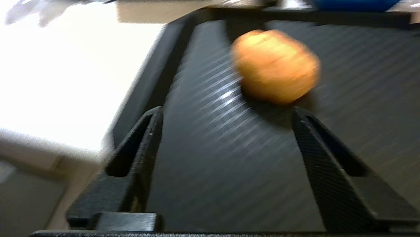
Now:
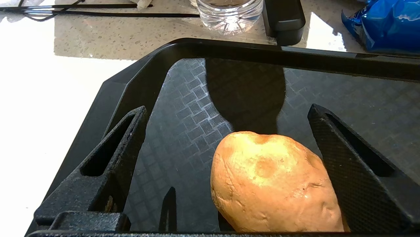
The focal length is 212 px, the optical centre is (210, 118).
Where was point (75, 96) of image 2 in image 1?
[136, 45]
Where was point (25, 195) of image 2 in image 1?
[111, 94]
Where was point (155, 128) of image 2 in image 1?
[192, 59]
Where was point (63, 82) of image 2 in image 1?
[127, 38]
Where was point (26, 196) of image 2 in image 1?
[112, 94]
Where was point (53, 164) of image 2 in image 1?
[127, 79]
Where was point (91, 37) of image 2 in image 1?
[143, 14]
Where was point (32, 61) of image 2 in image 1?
[103, 28]
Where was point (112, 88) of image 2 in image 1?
[167, 33]
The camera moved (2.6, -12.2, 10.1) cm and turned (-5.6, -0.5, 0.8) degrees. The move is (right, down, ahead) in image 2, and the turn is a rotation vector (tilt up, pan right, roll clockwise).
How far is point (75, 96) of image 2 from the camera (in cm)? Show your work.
In image 1: (136, 45)
Lens distortion: small
With the camera's turn undone = (136, 45) rotated by (5.6, 0.5, -0.8) degrees = (134, 22)
Shift in y = 22 - 96 = -74 px
Pixels from centre = 22 - 118 = -96 px
Depth = (focal length * move down - pixels from centre * move ahead) / shift = (212 * (-12.2) - (-96) * 10.1) / (-74) = (-2586.4 - (-969.6)) / (-74) = -1616.8 / (-74) = 21.8 cm
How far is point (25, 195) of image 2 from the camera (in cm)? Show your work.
In image 1: (111, 94)
Lens distortion: small
With the camera's turn undone = (111, 94) rotated by (5.6, 0.5, -0.8) degrees = (111, 74)
Shift in y = 74 - 195 = -121 px
Pixels from centre = 74 - 118 = -44 px
Depth = (focal length * move down - pixels from centre * move ahead) / shift = (212 * (-12.2) - (-44) * 10.1) / (-121) = (-2586.4 - (-444.4)) / (-121) = -2142 / (-121) = 17.7 cm
